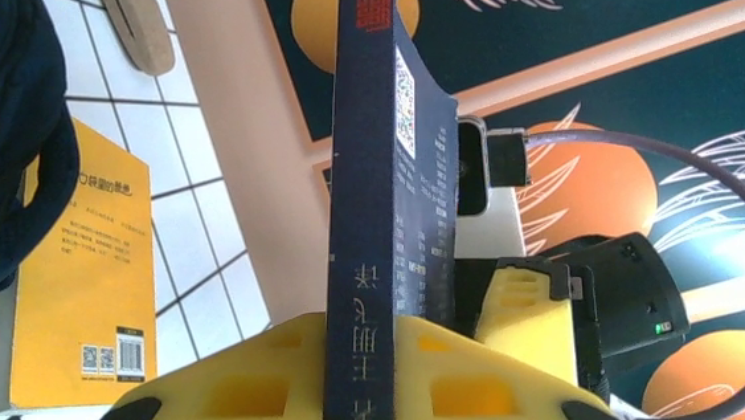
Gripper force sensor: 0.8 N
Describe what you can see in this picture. A dark blue book is held upright between yellow gripper fingers above a dark green patterned surface with orange circles, with a yellow printed item lying on the left and some electronic gear and a cable on the right.
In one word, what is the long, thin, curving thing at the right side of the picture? Cable
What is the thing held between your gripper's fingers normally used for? It is used for reading.
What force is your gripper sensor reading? 0.8 N
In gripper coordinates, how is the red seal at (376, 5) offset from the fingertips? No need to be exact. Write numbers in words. zero centimetres to the right, six centimetres up and two centimetres forward
